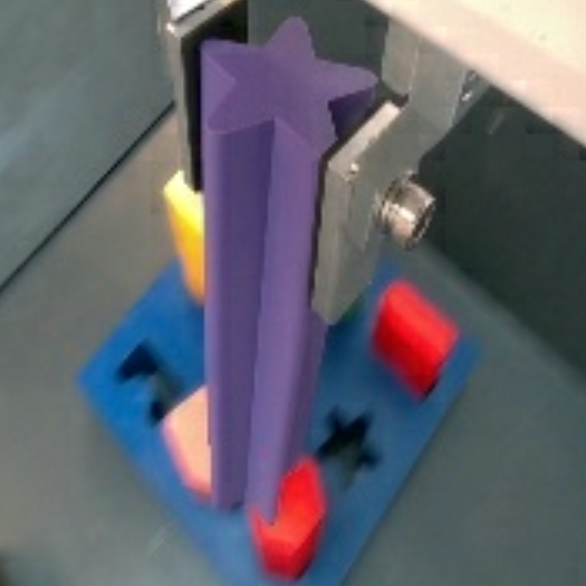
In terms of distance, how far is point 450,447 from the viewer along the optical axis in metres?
0.440

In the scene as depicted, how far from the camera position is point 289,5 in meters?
0.497

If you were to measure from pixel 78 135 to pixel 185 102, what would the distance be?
435mm

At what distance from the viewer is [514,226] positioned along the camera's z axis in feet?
1.450

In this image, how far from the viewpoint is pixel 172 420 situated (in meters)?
0.342

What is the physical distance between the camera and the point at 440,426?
447 millimetres

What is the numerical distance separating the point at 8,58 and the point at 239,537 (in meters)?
0.397

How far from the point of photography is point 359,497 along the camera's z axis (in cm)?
37.5

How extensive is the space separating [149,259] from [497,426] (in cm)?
33.4

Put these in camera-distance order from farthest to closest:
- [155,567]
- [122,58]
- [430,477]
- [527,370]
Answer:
[122,58], [527,370], [430,477], [155,567]

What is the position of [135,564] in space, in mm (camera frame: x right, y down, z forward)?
(-126, 163, 402)

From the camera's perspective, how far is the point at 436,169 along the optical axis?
468mm

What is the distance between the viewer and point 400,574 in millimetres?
403

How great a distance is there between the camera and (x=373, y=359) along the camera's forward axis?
1.360 ft

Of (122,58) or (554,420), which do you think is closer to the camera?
(554,420)

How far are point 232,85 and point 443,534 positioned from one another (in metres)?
0.366

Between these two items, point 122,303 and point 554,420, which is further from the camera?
point 122,303

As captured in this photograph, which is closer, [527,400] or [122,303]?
[527,400]

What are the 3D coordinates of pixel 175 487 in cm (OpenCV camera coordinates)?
(-8.7, 10.8, 37.5)

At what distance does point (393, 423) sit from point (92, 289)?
29.6cm

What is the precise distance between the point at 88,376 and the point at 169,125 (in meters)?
0.247

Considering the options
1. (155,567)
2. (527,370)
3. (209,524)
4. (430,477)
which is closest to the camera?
(209,524)

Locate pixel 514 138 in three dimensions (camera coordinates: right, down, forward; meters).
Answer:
(0.166, -0.087, 0.413)
